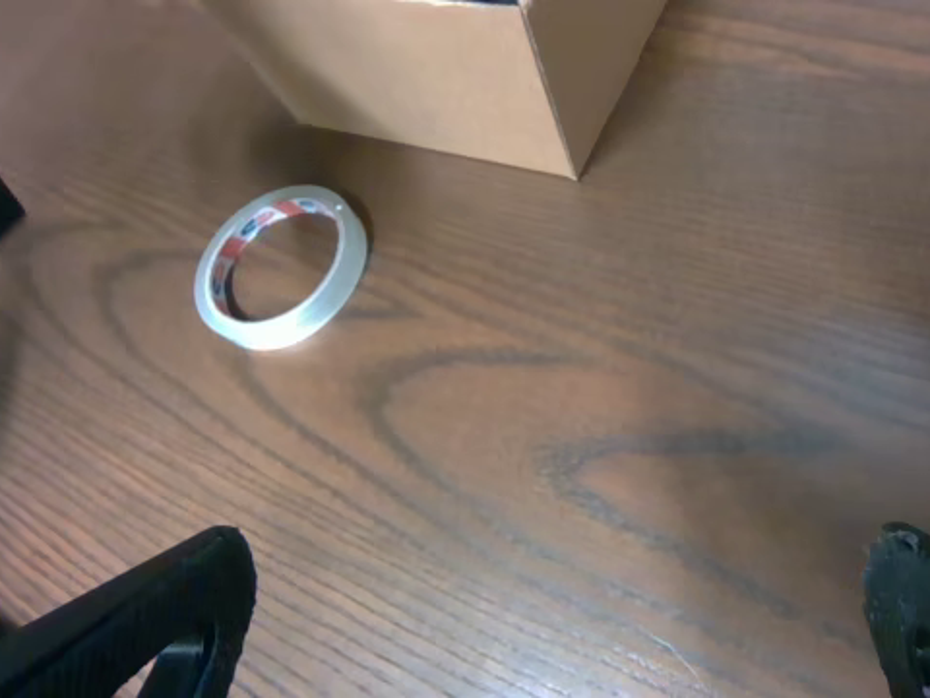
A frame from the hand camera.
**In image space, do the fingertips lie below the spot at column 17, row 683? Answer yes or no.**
No.

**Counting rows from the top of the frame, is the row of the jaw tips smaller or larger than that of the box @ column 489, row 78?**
The row number is larger for the jaw tips.

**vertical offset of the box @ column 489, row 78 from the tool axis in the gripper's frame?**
Move 0.064 m up.

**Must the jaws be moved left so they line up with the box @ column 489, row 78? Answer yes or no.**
yes

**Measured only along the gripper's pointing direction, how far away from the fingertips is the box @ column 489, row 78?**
That'd be 0.225 m.

